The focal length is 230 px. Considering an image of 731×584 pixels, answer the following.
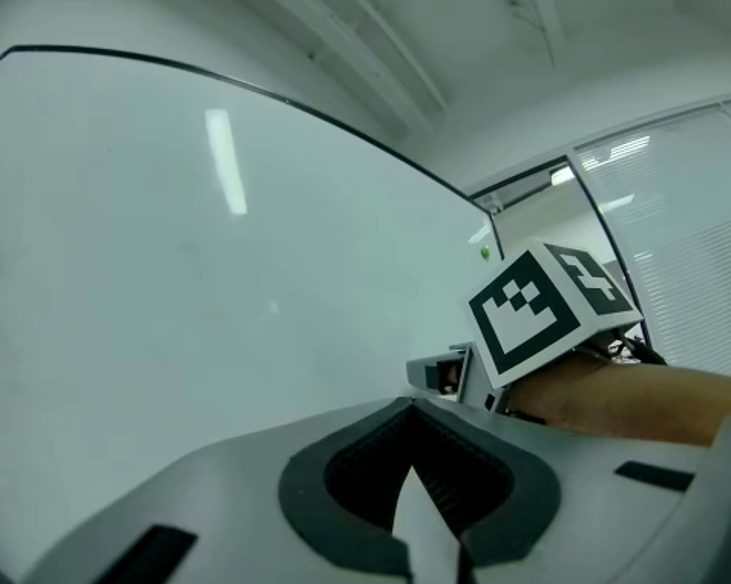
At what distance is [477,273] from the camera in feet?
1.420

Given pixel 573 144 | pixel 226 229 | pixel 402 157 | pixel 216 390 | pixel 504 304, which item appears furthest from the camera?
pixel 573 144

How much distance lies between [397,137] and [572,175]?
5.524 feet

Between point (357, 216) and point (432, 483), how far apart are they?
297mm

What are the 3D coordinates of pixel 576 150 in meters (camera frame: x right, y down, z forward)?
(1.252, -0.879, 0.906)

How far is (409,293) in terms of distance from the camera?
1.029 ft

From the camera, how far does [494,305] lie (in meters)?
0.127

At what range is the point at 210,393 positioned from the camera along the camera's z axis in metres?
0.167

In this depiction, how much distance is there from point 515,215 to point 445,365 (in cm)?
351.3

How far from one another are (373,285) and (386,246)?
71mm

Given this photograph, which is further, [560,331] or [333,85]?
[333,85]

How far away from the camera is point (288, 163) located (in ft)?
0.910

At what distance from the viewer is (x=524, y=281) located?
113mm

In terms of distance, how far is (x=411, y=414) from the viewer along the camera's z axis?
0.094 meters

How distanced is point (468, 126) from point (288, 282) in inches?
79.87

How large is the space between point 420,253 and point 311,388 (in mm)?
251

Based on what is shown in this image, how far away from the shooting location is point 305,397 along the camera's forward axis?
0.203 metres

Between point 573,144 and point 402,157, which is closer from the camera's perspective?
point 402,157

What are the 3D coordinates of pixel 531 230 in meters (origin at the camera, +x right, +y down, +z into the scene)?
(2.232, -0.849, 2.585)

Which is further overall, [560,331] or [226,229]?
[226,229]

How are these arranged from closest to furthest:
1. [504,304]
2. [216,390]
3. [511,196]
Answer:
[504,304]
[216,390]
[511,196]

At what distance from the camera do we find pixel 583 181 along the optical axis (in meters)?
0.873

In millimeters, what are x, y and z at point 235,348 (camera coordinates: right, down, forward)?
(-112, 48, 189)
